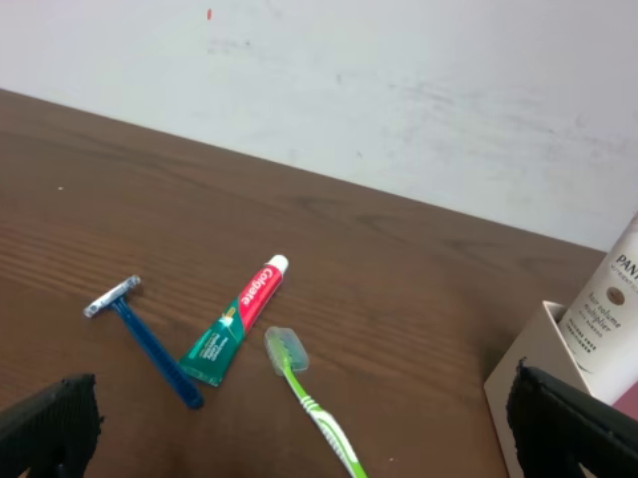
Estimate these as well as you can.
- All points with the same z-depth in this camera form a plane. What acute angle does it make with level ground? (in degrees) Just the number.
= 59
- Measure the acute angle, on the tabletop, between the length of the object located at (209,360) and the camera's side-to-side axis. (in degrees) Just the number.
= 67
